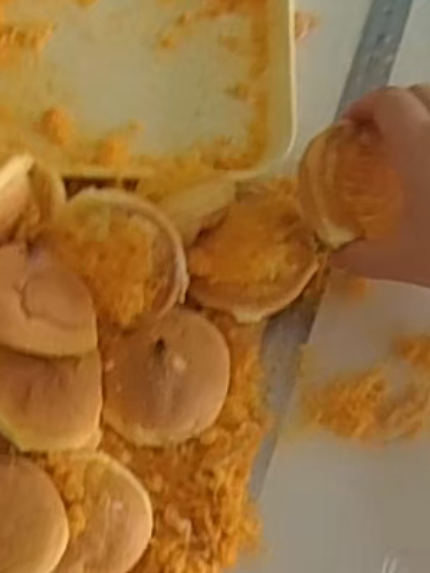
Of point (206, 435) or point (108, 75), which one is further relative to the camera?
point (108, 75)

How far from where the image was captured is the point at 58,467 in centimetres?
42.7

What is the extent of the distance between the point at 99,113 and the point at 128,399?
0.652 feet

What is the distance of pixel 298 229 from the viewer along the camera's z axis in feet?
1.645

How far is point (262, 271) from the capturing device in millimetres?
487

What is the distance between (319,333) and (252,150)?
0.123 meters

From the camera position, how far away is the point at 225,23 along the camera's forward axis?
0.578 meters

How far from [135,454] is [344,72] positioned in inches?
11.52

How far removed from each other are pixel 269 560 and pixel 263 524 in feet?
0.063

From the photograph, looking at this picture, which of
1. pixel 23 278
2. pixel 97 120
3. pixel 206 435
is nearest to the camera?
pixel 23 278

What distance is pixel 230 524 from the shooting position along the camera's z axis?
0.455m

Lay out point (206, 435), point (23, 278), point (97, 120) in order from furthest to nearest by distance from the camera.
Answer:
1. point (97, 120)
2. point (206, 435)
3. point (23, 278)

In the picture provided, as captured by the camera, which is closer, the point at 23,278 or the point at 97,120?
the point at 23,278

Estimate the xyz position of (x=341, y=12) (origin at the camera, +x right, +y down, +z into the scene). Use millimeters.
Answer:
(86, -188, 607)

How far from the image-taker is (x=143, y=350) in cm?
45.8

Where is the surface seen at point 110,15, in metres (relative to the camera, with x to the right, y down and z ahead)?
(-0.072, -0.183, 0.578)

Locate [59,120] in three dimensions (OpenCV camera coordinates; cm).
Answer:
(-10.0, -10.6, 54.1)

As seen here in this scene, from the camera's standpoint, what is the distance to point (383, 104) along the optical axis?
451 mm

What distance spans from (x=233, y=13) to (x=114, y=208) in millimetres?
206

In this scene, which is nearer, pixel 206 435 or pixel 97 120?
pixel 206 435

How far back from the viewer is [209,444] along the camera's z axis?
0.470 meters

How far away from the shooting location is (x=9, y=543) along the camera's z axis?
0.390 metres

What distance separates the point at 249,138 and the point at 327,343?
0.140m
